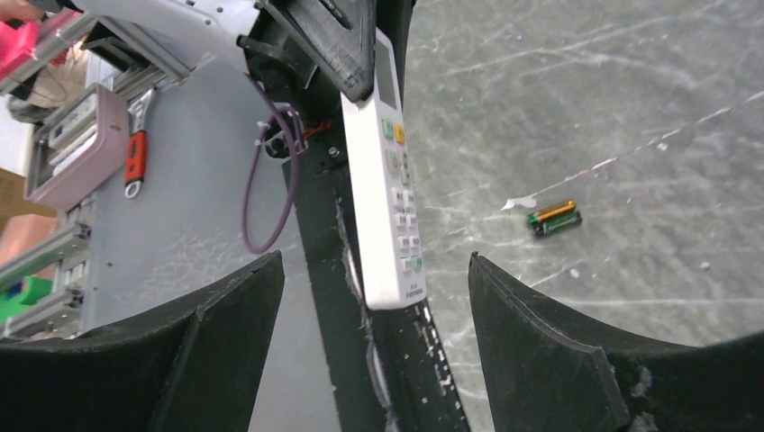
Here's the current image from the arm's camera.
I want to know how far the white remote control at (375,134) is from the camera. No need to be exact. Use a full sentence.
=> Along the camera's viewing axis, the white remote control is 19 centimetres out.
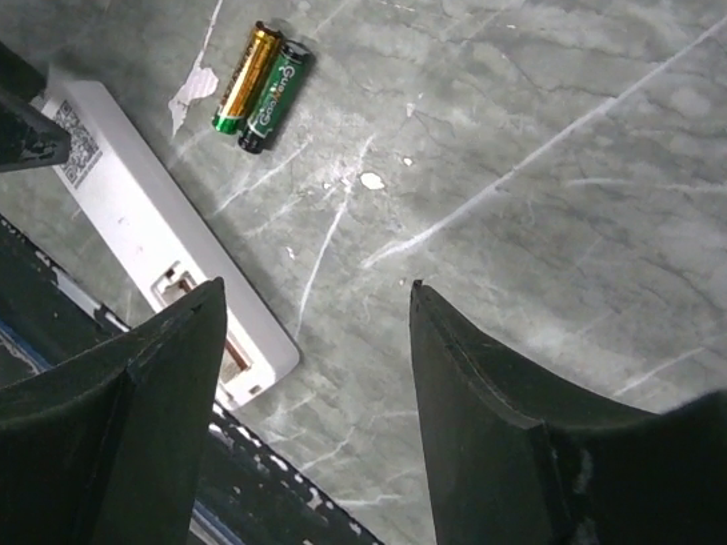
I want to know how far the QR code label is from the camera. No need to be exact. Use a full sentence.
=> Along the camera's viewing axis, the QR code label is 23 centimetres out.
